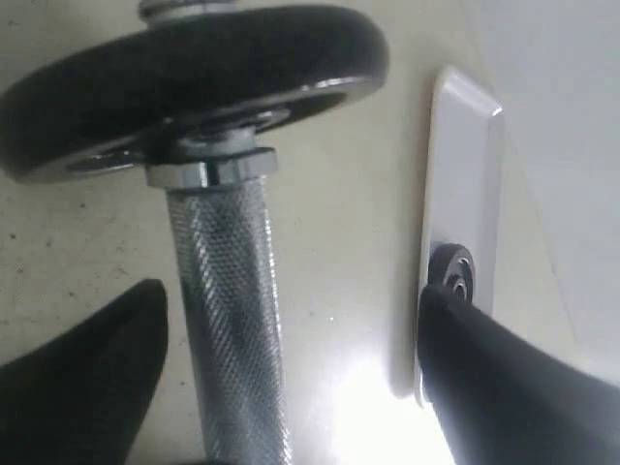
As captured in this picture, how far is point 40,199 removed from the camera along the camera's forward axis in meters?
0.137

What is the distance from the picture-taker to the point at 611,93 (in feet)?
1.422

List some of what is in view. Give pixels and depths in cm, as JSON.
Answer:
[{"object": "plate", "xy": [451, 270], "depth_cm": 36.6}, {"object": "tray", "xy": [466, 166], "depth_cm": 42.1}]

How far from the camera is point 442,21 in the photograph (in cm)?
36.6

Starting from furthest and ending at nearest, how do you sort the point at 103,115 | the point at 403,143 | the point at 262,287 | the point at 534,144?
the point at 534,144
the point at 403,143
the point at 262,287
the point at 103,115

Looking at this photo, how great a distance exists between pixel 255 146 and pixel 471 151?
35.5 cm

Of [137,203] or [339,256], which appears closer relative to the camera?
[137,203]

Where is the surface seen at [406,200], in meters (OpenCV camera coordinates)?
(0.067, -0.007, 0.323)

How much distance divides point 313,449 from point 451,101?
0.274 metres

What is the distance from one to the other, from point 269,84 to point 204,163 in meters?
0.034

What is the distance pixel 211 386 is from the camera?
0.115 metres

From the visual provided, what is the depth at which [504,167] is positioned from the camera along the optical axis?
0.535 meters

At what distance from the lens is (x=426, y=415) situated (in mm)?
375

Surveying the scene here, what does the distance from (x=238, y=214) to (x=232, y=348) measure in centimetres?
3.2

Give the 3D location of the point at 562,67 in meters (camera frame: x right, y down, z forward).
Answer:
(0.224, -0.127, 0.425)

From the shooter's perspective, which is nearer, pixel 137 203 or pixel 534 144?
pixel 137 203

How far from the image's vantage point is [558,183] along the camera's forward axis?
0.605 m

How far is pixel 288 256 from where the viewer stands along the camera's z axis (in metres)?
0.223
